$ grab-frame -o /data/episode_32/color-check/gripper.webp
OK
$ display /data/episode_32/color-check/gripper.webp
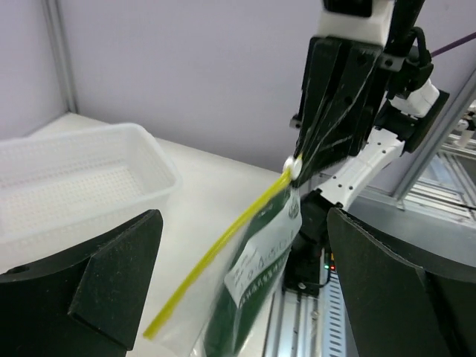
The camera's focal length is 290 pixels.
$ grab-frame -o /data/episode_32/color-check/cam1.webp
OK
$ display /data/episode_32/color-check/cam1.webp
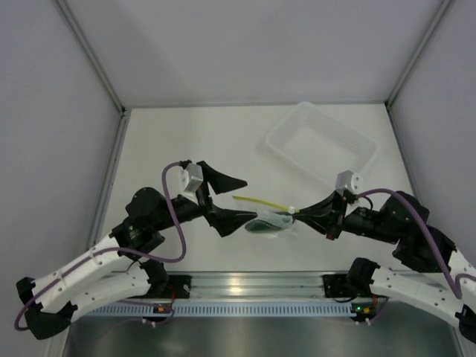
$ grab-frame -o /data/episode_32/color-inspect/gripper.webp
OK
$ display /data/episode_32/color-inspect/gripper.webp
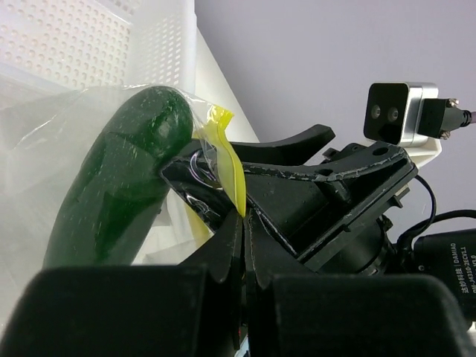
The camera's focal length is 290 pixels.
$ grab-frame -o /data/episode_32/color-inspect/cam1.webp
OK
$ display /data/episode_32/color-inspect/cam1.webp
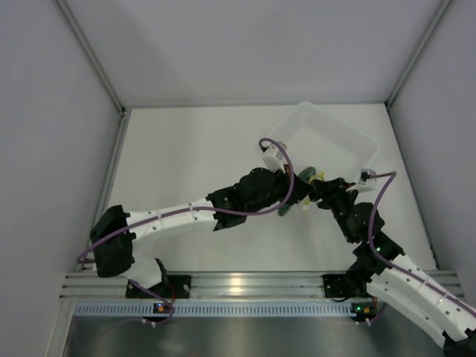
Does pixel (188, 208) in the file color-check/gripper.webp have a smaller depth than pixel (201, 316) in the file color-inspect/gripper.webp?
No
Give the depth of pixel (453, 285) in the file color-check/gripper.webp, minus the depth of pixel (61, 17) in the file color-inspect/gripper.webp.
-12.1 in
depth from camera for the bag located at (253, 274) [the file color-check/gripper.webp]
8.0 in
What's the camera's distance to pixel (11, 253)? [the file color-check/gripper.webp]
17.6 in
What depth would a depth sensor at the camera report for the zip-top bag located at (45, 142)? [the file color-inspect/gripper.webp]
12.5 in
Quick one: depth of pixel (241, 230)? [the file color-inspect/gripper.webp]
4.4 in
